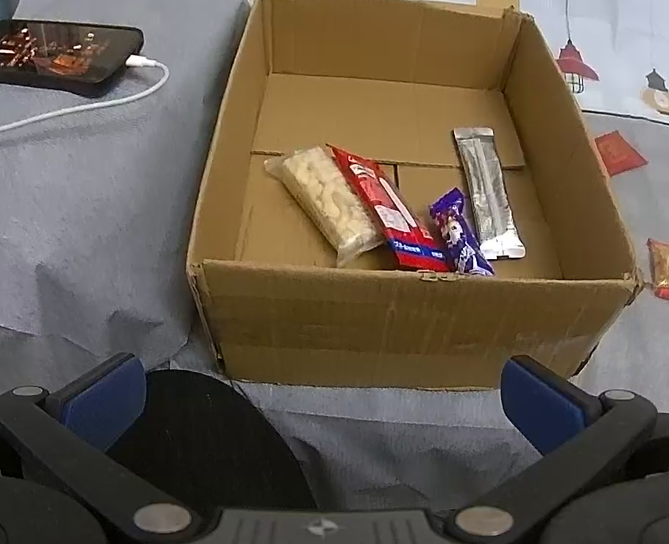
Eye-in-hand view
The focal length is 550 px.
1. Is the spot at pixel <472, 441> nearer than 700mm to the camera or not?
Yes.
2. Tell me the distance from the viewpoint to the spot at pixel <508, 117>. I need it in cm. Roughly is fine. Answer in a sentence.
Relative to the camera, the spot at pixel <508, 117> sits at a depth of 55cm.
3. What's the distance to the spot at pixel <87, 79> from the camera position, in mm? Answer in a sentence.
Relative to the camera, the spot at pixel <87, 79> sits at a depth of 343mm.
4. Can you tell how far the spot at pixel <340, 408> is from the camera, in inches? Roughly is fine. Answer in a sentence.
The estimated depth of the spot at pixel <340, 408> from the camera is 16in.
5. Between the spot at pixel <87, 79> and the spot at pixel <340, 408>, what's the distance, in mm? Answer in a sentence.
Measured point to point, the spot at pixel <87, 79> and the spot at pixel <340, 408> are 303mm apart.
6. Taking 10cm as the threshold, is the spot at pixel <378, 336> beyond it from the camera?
Yes.
